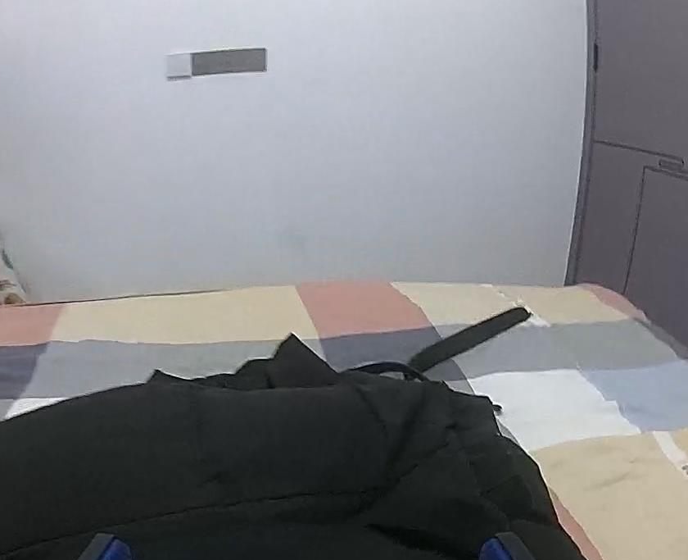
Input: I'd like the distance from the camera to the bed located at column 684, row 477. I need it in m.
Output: 0.416 metres, roughly.
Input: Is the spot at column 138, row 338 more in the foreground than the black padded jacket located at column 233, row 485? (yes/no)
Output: No.
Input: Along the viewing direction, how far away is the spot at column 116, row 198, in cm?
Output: Roughly 169.0 centimetres from the viewpoint.
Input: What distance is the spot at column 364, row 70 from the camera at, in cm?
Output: Roughly 169.8 centimetres from the viewpoint.
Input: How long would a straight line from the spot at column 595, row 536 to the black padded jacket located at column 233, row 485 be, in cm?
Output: The distance is about 32.1 centimetres.
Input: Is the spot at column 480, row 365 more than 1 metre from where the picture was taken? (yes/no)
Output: No.
